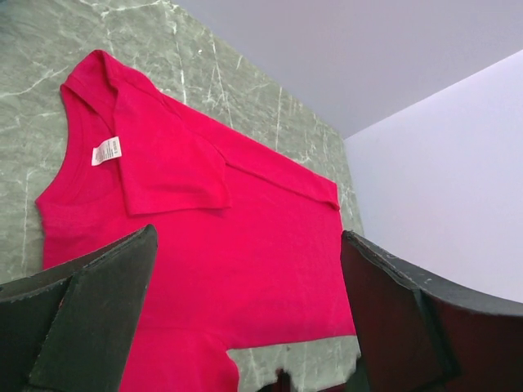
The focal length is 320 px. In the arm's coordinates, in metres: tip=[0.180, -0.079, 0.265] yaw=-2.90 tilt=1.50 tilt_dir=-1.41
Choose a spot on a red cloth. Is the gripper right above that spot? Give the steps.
Red cloth: pixel (248, 273)
Going straight down, the gripper lands at: (48, 316)
Error right in the image ≈ 0.254 m
Error up in the image ≈ 0.111 m
Image right, in the arm's axes = (cos(yaw), sin(yaw)) = (cos(-2.90), sin(-2.90)) = (-0.971, -0.239)
Image up, in the arm's axes = (-sin(yaw), cos(yaw)) = (0.239, -0.971)
Move = error right · image right + error up · image up = 0.254 · (-0.971, -0.239) + 0.111 · (0.239, -0.971) = (-0.220, -0.168) m
New position = tip + move = (0.180, -0.079) + (-0.220, -0.168) = (-0.040, -0.247) m
Distance to move = √((-0.220)² + (-0.168)²) = 0.277 m
Lined up (within 0.02 m)? 0.277 ≥ 0.02, so no
